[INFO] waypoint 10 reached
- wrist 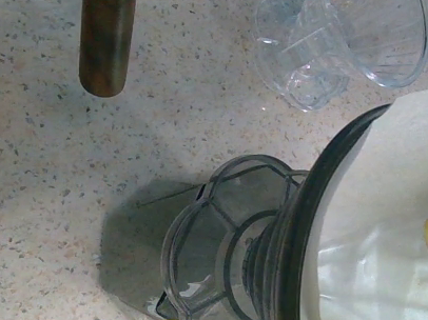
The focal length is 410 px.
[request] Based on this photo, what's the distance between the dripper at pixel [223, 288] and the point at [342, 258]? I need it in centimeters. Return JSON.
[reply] {"value_cm": 4.6}
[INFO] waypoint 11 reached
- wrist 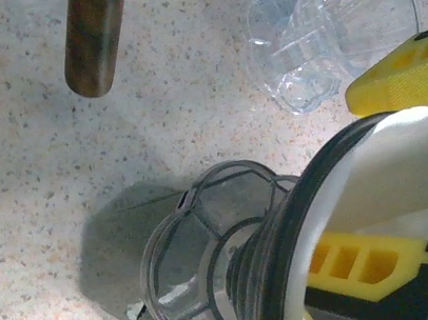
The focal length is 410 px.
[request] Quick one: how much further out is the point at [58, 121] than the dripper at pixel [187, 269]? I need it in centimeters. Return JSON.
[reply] {"value_cm": 8.3}
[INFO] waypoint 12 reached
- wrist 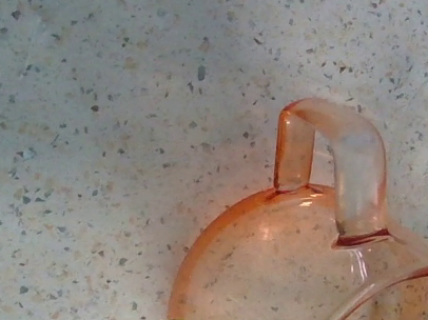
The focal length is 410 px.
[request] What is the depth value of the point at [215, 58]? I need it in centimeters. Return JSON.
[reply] {"value_cm": 16.4}
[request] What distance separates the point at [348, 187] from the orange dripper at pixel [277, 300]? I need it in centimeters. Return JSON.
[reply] {"value_cm": 8.6}
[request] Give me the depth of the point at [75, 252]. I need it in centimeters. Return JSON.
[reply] {"value_cm": 15.3}
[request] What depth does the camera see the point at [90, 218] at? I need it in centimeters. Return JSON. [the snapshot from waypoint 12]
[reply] {"value_cm": 15.4}
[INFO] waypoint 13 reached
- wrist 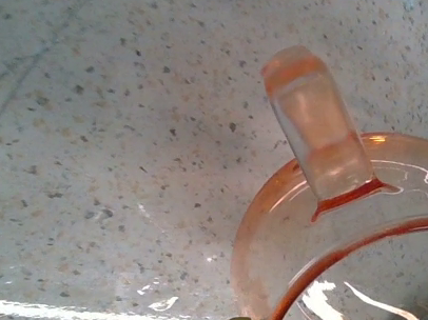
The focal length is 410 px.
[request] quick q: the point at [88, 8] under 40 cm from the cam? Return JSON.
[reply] {"value": true}
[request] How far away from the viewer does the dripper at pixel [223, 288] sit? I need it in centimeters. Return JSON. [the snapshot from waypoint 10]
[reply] {"value_cm": 15.2}
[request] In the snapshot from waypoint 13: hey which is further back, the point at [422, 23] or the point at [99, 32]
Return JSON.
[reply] {"value": "point at [422, 23]"}
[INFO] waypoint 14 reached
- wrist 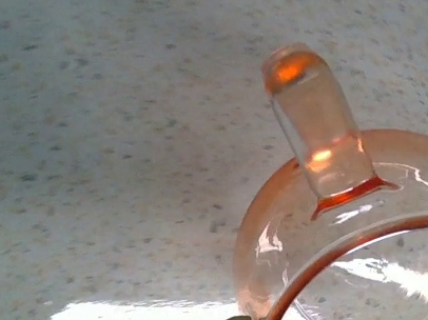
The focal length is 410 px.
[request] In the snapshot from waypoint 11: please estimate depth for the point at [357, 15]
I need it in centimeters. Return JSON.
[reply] {"value_cm": 30.2}
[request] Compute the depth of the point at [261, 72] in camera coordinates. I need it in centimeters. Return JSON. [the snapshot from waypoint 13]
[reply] {"value_cm": 19.3}
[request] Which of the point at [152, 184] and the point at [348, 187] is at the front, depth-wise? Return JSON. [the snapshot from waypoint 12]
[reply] {"value": "point at [348, 187]"}
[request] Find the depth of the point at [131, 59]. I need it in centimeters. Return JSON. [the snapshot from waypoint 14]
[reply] {"value_cm": 19.5}
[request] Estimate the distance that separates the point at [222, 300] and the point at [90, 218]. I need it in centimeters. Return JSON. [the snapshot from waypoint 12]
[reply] {"value_cm": 6.0}
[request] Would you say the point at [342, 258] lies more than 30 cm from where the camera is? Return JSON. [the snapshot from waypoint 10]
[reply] {"value": false}
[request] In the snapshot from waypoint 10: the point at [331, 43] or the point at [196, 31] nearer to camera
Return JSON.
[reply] {"value": "point at [331, 43]"}
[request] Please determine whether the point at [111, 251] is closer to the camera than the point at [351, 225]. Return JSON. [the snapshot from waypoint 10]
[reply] {"value": false}
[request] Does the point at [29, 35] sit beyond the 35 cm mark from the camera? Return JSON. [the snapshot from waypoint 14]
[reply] {"value": false}
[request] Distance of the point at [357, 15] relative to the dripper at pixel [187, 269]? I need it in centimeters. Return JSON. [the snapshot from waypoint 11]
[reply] {"value_cm": 24.2}
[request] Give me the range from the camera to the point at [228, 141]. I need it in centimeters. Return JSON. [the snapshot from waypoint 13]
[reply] {"value_cm": 19.3}
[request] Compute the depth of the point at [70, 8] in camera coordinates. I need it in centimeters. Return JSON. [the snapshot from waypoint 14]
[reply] {"value_cm": 19.3}
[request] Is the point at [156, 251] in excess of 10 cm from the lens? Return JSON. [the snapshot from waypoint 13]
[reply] {"value": true}
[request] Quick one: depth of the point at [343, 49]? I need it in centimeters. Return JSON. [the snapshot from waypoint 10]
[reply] {"value_cm": 23.7}
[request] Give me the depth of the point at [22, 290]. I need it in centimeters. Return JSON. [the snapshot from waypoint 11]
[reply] {"value_cm": 21.0}
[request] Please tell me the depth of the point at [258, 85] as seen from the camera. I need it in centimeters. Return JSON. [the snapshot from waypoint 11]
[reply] {"value_cm": 30.7}
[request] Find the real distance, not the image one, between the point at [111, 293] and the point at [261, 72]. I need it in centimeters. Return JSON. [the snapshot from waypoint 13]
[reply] {"value_cm": 12.3}
